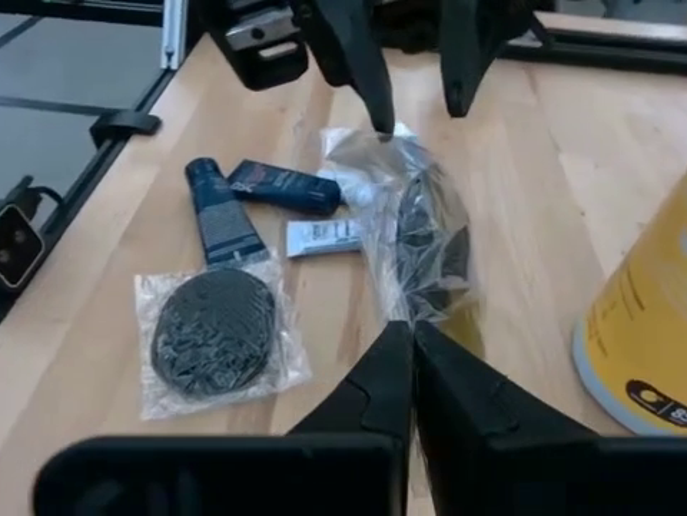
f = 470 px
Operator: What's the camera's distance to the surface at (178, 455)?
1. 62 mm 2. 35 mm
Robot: 2
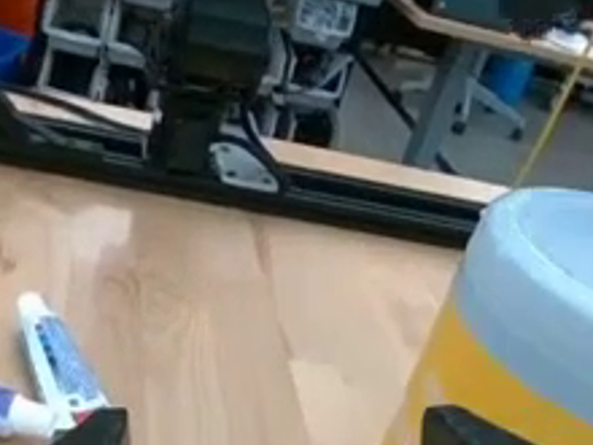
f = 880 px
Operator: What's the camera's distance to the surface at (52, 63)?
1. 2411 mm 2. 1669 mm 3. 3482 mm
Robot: 1
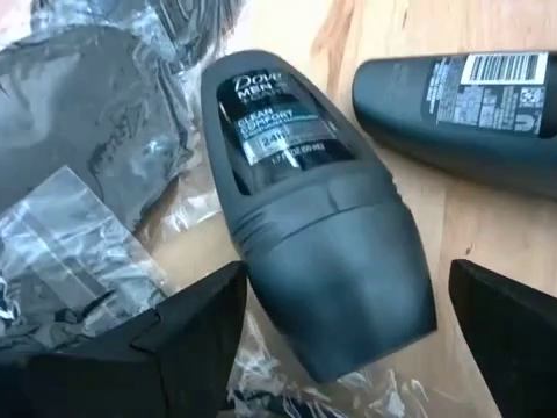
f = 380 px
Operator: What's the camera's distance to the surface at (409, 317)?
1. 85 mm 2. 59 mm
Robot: 1
